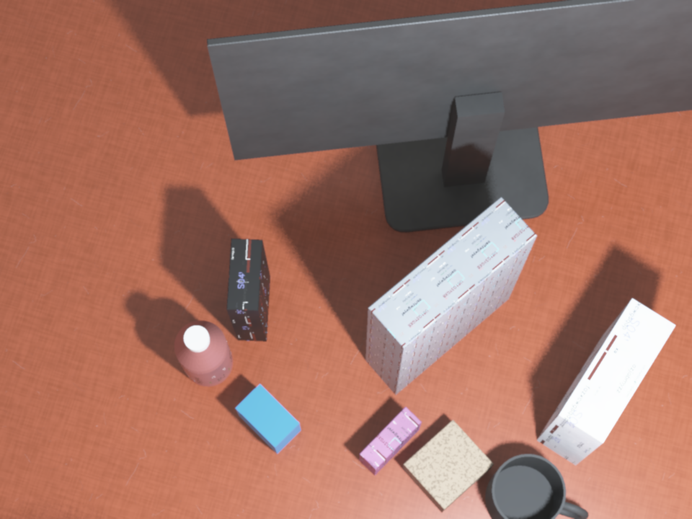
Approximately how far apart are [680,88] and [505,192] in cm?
29.3

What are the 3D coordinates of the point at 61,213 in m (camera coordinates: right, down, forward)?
(-0.380, -0.062, 2.000)

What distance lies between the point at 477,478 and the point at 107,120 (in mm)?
694

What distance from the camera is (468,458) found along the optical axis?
1.865 meters

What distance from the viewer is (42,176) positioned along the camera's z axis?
201.3cm

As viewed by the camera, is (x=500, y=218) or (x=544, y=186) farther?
(x=544, y=186)

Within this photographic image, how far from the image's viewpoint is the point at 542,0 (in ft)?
6.811

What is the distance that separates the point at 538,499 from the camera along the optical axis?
1898 mm

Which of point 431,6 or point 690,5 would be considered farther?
point 431,6

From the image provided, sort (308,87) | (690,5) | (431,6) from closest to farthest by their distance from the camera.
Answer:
1. (690,5)
2. (308,87)
3. (431,6)

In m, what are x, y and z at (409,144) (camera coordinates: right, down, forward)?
(0.085, -0.155, 2.013)

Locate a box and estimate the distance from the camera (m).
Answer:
(249, 290), 1.782 m

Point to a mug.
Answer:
[529, 491]

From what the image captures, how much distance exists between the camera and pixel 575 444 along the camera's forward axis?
5.905 ft

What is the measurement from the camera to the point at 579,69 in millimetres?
1706

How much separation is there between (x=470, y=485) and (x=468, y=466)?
0.076ft

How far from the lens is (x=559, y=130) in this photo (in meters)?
2.028

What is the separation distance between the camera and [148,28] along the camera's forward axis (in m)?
2.067

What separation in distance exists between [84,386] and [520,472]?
1.875ft
